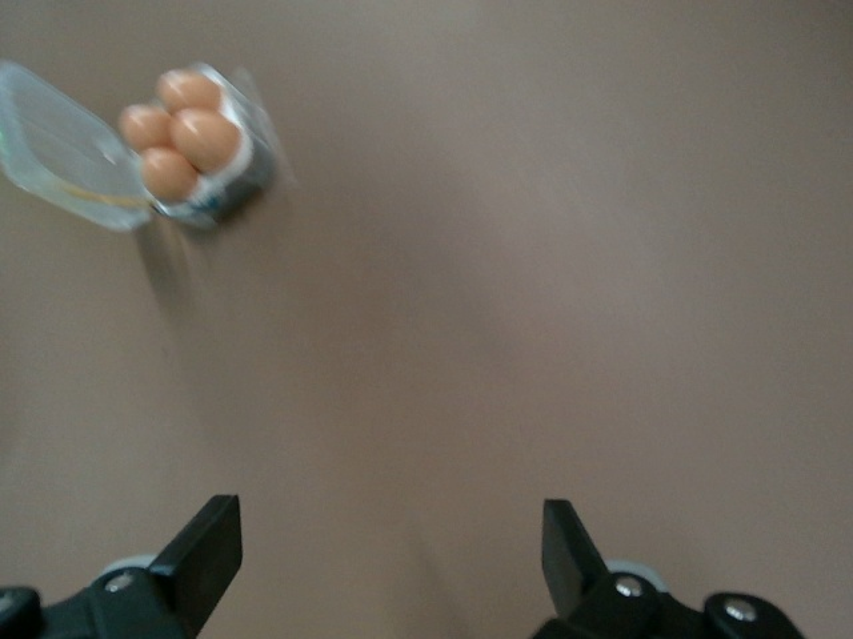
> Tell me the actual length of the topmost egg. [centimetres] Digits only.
5
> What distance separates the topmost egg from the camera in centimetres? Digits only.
39
